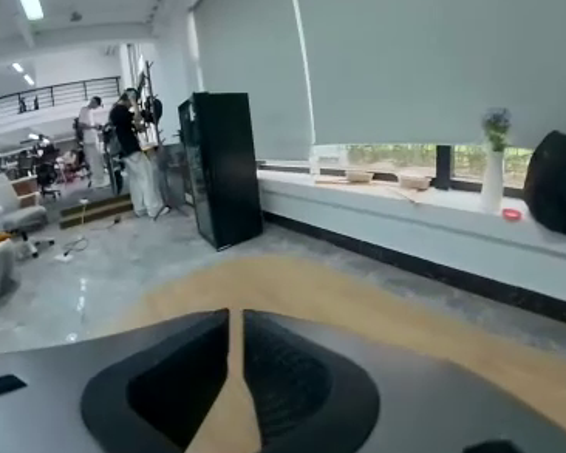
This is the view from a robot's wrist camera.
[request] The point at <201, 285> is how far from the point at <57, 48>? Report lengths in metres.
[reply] 3.98 metres or so.
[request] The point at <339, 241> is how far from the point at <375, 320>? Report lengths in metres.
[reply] 1.15 metres or so.
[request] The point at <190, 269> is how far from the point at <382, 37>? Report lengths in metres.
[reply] 1.70 metres or so.
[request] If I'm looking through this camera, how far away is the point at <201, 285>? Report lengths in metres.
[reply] Looks like 0.47 metres.
